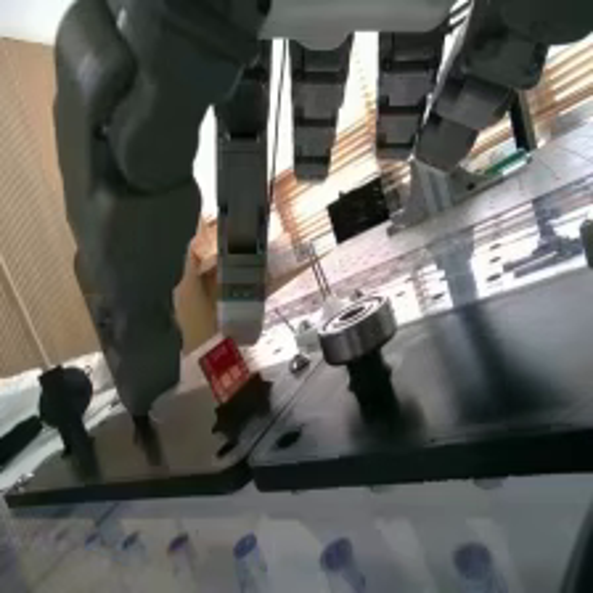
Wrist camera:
### I want to know how far the small red board at (226, 369) is from the camera. No need to be exact.
0.15 m.

### Would the small red board at (226, 369) make it through a 0.028 m-wide passage? Return a boolean.
True

